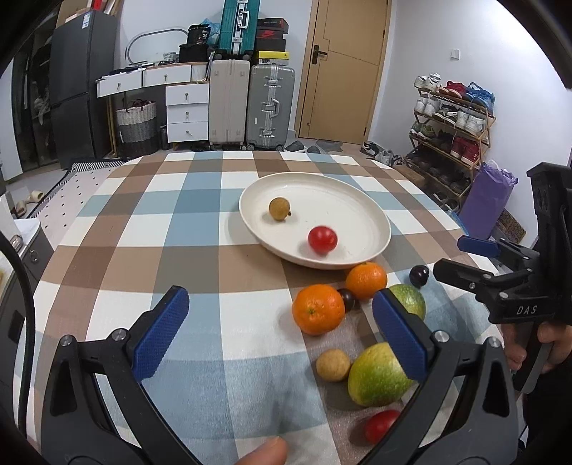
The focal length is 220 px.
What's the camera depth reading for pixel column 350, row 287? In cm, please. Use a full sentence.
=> The distance from the camera to pixel column 350, row 287 is 20.1 centimetres.
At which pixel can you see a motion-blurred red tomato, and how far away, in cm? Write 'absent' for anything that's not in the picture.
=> column 323, row 240, 24.1 centimetres
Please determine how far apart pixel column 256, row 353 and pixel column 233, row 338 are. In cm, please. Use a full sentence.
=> The vector from pixel column 256, row 353 to pixel column 233, row 338 has a length of 2.3 centimetres.
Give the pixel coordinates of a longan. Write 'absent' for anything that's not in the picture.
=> column 279, row 209
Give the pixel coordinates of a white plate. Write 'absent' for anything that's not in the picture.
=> column 343, row 204
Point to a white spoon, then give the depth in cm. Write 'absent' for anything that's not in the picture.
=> absent
